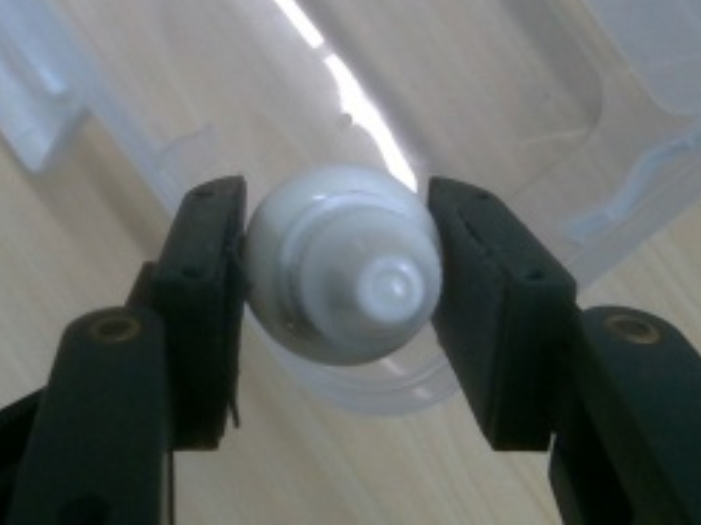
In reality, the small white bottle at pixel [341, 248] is 2.7 cm wide.
